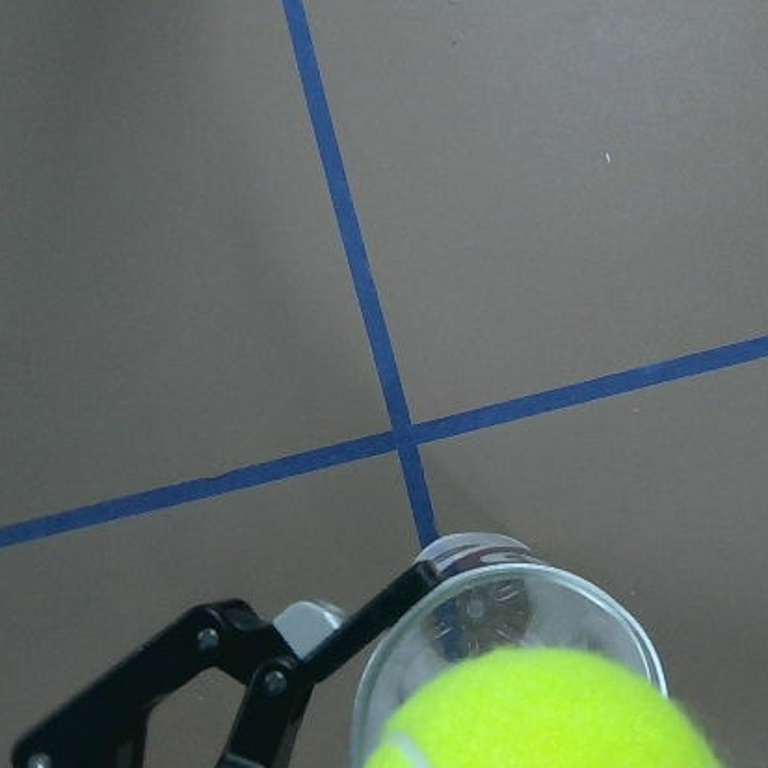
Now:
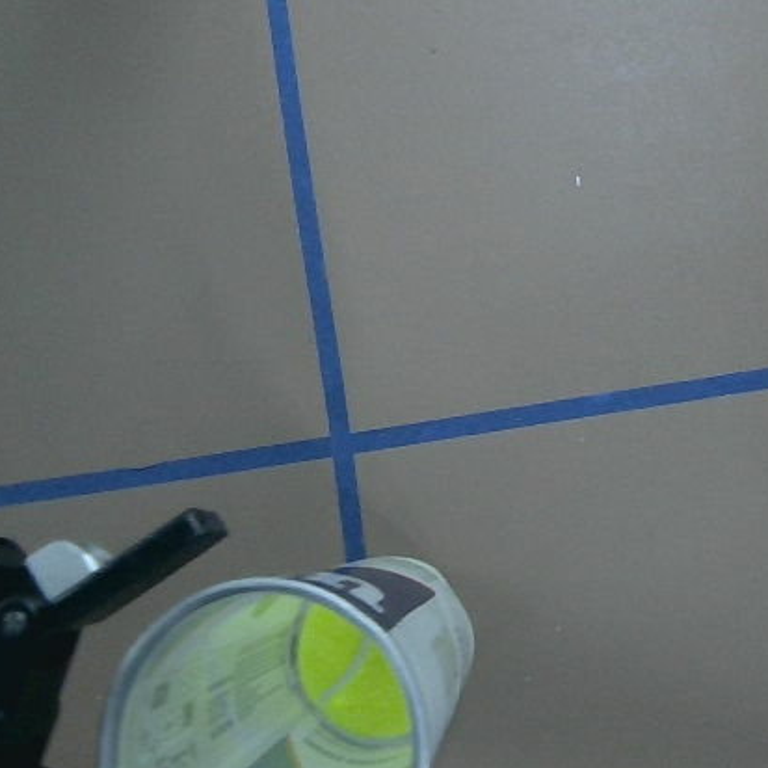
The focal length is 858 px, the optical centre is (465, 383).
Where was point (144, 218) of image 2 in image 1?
[190, 236]
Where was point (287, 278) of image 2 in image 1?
[335, 281]
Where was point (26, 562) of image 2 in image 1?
moved
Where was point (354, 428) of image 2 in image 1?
[414, 420]
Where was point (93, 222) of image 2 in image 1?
[142, 245]
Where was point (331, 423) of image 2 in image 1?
[392, 417]
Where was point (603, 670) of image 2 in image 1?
[677, 629]
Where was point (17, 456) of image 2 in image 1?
[95, 477]
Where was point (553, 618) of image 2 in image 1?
[624, 584]
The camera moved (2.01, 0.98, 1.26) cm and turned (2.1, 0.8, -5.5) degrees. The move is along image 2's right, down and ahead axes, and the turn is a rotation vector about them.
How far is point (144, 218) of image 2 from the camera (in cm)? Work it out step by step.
In image 1: (190, 236)
Lens distortion: small
With the camera's turn undone = (190, 236) rotated by (-2.1, -0.8, 5.5) degrees = (192, 241)
Shift in x = 192 - 144 = 48 px
Pixels from centre = 192 - 465 = -273 px
Depth = (focal length * move right - pixels from centre * move ahead) / shift = (858 * 2.01 - (-273) * 1.26) / 48 = (1724.58 - (-343.98)) / 48 = 2068.56 / 48 = 43.1 cm
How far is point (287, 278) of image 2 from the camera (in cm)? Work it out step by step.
In image 1: (335, 281)
Lens distortion: small
With the camera's turn undone = (335, 281) rotated by (-2.1, -0.8, 5.5) degrees = (332, 300)
Shift in x = 332 - 287 = 45 px
Pixels from centre = 332 - 465 = -133 px
Depth = (focal length * move right - pixels from centre * move ahead) / shift = (858 * 2.01 - (-133) * 1.26) / 45 = (1724.58 - (-167.58)) / 45 = 1892.16 / 45 = 42.0 cm
